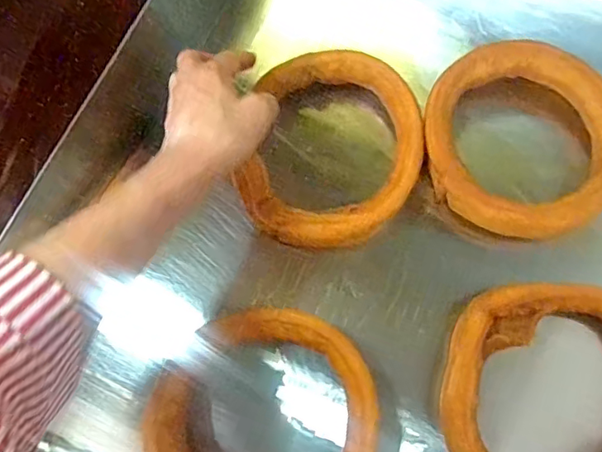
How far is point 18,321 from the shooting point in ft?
0.873

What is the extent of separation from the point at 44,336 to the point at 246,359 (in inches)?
7.72

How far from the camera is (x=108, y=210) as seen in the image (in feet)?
1.033

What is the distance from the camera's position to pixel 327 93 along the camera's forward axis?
0.507 meters

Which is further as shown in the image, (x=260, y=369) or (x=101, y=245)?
(x=260, y=369)

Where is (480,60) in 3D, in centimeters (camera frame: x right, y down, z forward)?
(15.6, -14.3, 47.7)

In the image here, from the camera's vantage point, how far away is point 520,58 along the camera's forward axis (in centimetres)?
47.8

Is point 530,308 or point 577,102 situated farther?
point 577,102

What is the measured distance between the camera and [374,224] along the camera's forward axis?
1.488 ft

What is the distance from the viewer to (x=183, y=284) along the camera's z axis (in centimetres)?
48.2

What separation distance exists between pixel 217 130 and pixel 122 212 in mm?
88

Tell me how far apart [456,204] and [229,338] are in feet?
0.724

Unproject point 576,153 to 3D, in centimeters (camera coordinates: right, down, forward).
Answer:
(25.8, -6.8, 50.9)

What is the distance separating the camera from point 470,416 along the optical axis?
40.3 cm

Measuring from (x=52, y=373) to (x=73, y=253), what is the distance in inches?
2.44

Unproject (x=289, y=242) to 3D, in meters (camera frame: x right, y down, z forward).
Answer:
(-0.010, 0.014, 0.458)

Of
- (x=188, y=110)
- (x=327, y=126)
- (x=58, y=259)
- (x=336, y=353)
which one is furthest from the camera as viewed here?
(x=327, y=126)

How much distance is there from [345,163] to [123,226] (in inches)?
10.24

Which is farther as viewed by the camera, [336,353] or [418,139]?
[418,139]

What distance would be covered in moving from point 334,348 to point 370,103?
0.228 meters

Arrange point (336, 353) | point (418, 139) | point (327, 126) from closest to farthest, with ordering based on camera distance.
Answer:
point (336, 353)
point (418, 139)
point (327, 126)

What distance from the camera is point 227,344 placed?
1.449 feet

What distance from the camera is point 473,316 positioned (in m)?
0.433
